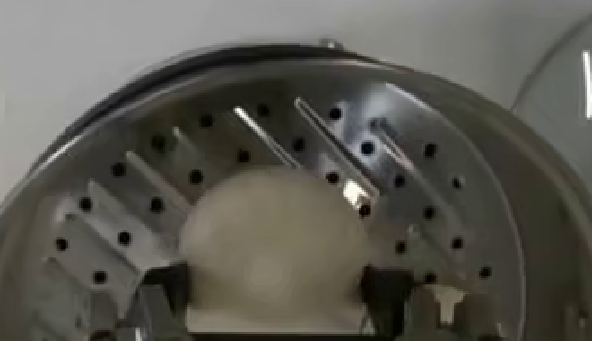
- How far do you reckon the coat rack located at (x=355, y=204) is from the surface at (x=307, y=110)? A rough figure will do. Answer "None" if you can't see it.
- None
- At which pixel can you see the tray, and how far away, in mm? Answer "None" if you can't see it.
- (x=119, y=219), 282 mm
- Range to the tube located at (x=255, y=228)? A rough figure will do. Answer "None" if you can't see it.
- None
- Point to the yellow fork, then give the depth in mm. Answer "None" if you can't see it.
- None
